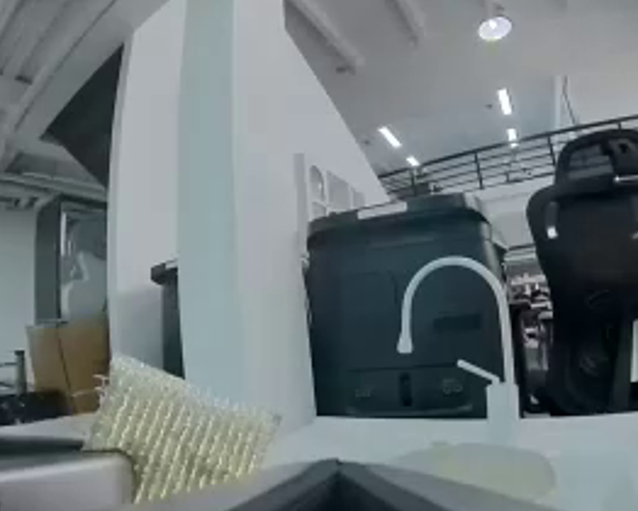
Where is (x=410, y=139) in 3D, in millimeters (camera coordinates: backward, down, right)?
(-5840, -1925, 1476)

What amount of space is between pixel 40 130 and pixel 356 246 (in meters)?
2.617

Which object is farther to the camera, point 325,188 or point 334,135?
point 334,135

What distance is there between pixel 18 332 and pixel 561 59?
7.363 metres

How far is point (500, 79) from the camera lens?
16.267ft

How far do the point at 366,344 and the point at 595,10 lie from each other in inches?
253.09

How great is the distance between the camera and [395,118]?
5.666 m

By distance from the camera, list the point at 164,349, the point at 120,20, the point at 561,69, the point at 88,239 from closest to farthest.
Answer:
the point at 164,349 < the point at 120,20 < the point at 88,239 < the point at 561,69

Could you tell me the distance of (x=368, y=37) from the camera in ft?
17.835

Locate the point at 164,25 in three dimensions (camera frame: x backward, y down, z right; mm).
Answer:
(-1813, -1272, -860)

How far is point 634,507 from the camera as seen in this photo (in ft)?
0.937

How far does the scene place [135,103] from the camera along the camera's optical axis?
5.328ft

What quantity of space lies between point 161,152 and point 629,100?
606.0 centimetres

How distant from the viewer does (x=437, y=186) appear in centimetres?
536.0

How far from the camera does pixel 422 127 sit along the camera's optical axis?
573.1cm

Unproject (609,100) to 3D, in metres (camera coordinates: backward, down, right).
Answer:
(-4.309, -2.375, 4.204)

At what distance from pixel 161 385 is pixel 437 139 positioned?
6.145 m

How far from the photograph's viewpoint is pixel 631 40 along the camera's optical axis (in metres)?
3.984

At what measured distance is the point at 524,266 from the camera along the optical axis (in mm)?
4344

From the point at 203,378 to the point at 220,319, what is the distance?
14.5 cm

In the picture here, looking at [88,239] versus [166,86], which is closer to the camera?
[166,86]

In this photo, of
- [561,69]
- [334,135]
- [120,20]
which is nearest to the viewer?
[120,20]

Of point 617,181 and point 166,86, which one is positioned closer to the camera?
point 617,181
